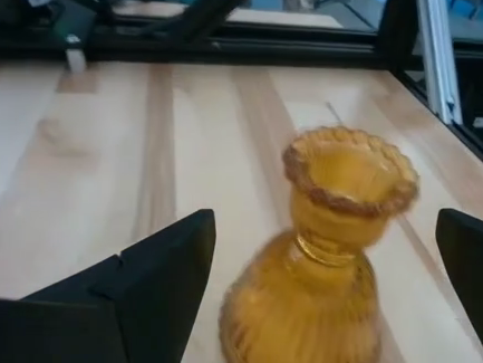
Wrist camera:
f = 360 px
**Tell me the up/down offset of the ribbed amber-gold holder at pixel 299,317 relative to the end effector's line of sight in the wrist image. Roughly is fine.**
40 millimetres down.

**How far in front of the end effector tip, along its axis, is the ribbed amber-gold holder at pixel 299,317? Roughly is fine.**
6 millimetres.

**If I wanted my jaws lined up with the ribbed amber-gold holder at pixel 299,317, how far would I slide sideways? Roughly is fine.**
9 millimetres left.

